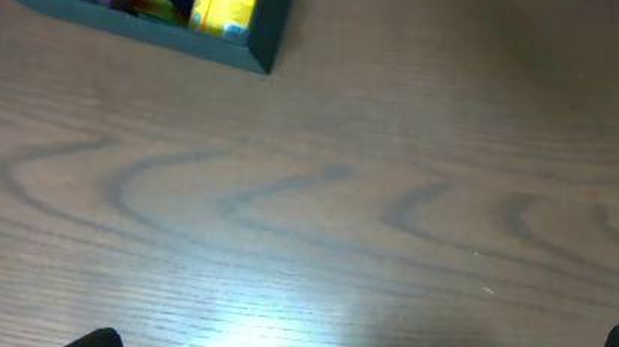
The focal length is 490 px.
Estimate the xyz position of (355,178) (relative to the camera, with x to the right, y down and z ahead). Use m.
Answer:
(0.039, 0.005, 0.408)

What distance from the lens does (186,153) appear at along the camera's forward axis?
42.2 cm

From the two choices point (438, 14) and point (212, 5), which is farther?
point (438, 14)

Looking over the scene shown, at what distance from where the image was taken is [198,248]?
0.417 m

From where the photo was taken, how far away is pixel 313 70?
1.364 ft

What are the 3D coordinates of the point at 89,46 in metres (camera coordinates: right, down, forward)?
(-0.184, -0.108, 0.434)

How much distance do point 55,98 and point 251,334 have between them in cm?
25.8

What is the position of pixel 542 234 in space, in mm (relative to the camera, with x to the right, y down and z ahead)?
(195, 51, 391)

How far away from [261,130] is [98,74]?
5.76 inches

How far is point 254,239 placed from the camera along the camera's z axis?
413 mm

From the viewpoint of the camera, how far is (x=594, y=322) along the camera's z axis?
15.09 inches

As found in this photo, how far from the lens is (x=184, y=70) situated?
0.426 meters

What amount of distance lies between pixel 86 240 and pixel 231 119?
15.8 centimetres

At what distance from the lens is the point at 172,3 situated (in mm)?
408

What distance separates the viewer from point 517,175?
395 millimetres

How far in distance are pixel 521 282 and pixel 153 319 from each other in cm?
30.8

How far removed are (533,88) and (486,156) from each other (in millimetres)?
70

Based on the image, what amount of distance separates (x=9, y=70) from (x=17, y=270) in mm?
170

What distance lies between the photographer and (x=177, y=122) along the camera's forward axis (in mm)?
424

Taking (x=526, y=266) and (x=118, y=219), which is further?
(x=118, y=219)

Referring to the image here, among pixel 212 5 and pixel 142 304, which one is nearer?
pixel 212 5
